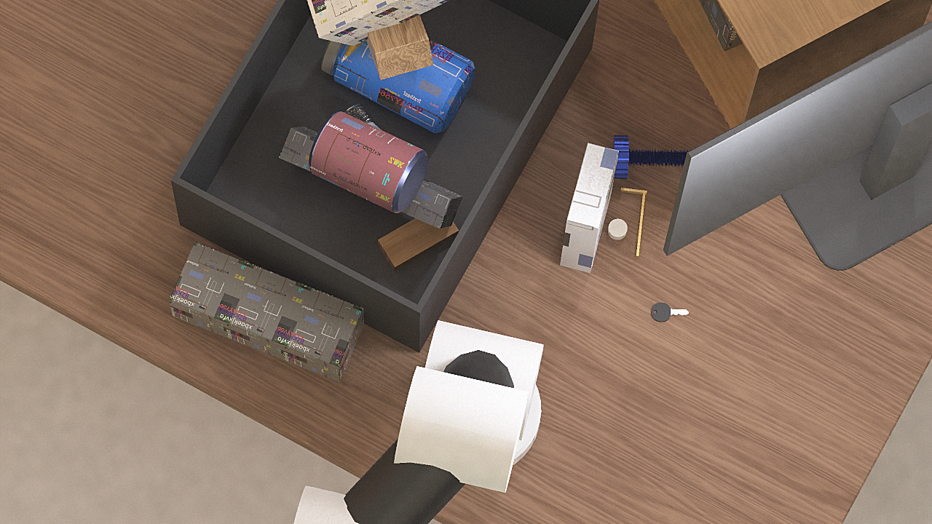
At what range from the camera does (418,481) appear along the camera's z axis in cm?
371.8

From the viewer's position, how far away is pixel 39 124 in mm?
4186

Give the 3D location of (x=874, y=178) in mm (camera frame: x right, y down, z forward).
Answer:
(443, -91, 4112)

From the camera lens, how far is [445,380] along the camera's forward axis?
372.3cm

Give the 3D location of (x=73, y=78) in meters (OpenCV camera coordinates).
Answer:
(-0.436, -0.204, 4.201)

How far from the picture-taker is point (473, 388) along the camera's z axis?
3.718m

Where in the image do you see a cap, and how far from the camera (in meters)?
(617, 229), 4.152 meters

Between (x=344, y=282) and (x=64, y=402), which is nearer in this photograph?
(x=344, y=282)

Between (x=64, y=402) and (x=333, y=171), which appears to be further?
(x=64, y=402)

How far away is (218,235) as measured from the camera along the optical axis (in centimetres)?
410.9

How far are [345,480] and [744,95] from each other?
0.850m

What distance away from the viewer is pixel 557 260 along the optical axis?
415.4 centimetres

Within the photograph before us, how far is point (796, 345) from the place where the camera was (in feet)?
13.558

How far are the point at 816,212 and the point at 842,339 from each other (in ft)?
0.474

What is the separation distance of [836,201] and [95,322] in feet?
2.702

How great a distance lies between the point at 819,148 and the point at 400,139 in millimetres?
453

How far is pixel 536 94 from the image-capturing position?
420.2 centimetres
